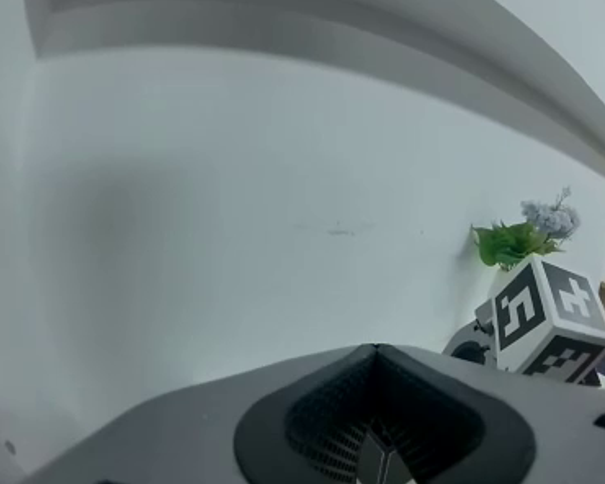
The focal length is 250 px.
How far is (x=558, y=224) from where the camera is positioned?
0.29m

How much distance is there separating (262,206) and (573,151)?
3.374 feet

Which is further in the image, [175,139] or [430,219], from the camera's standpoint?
[430,219]

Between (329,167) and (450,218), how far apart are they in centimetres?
28.7

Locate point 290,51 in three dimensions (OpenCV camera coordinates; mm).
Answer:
(-37, -312, 353)

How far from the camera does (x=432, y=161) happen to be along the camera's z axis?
42.7 centimetres

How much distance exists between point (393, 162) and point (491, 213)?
1.001ft

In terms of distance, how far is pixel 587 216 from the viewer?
578 millimetres

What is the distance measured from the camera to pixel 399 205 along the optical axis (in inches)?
17.20

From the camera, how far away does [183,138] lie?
1.192ft

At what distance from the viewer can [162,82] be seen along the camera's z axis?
339 mm

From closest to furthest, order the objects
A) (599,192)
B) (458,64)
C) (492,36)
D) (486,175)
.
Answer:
(492,36) → (458,64) → (486,175) → (599,192)

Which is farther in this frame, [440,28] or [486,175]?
[486,175]

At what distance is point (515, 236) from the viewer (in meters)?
0.36

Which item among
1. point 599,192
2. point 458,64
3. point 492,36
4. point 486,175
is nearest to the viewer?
point 492,36

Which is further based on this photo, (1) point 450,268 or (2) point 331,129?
(1) point 450,268

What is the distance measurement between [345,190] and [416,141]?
0.17 meters

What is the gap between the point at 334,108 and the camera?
38.4 cm

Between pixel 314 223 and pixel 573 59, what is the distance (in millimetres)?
699

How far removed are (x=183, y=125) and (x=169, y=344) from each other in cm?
35.8

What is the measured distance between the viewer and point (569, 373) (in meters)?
0.09

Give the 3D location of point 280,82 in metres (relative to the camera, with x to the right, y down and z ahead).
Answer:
(-0.047, -0.254, 0.364)

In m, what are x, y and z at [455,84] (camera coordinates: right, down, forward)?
(0.308, -0.344, 0.397)
